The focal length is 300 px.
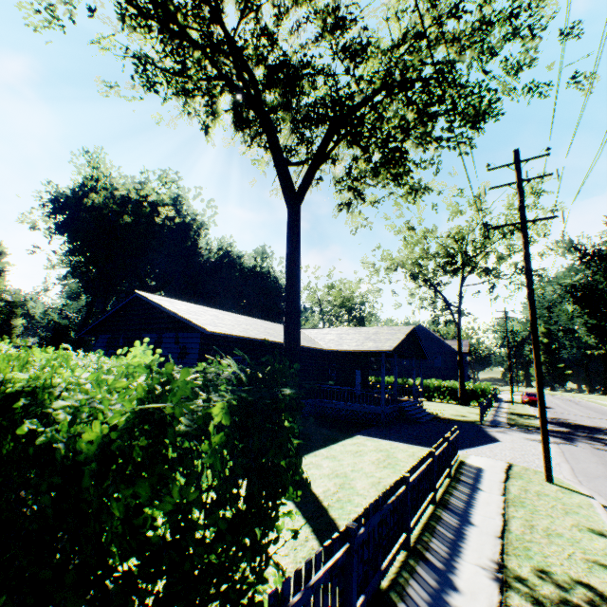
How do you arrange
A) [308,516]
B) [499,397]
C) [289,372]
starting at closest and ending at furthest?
[289,372], [308,516], [499,397]

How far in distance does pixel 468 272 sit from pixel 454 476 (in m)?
28.8

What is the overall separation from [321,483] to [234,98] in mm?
18914

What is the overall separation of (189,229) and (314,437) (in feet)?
127

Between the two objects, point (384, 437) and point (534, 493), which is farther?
point (384, 437)

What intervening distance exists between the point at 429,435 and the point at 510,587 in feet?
40.4

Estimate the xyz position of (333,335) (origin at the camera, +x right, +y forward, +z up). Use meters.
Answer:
(2.39, 24.33, -2.55)

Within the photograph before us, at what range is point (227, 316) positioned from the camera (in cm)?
1927

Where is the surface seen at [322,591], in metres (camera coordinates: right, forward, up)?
(0.21, 3.32, -3.15)

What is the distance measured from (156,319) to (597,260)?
237 feet

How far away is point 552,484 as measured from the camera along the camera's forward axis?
9.38 metres

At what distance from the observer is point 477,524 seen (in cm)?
656

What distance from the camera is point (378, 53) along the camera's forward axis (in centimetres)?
1227

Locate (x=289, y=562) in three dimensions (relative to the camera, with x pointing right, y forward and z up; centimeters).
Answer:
(-23, 510, -436)

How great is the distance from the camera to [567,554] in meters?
5.62

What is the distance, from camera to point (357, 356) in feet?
90.6

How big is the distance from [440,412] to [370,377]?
1619 centimetres

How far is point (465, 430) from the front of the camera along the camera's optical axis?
1841cm

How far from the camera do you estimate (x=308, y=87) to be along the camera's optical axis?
16.1 meters

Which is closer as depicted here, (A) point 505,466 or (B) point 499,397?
(A) point 505,466

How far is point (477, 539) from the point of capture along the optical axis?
5988 millimetres

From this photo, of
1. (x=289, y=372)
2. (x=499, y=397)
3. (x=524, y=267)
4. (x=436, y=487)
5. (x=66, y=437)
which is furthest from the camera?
(x=499, y=397)

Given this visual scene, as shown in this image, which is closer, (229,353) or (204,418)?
(204,418)
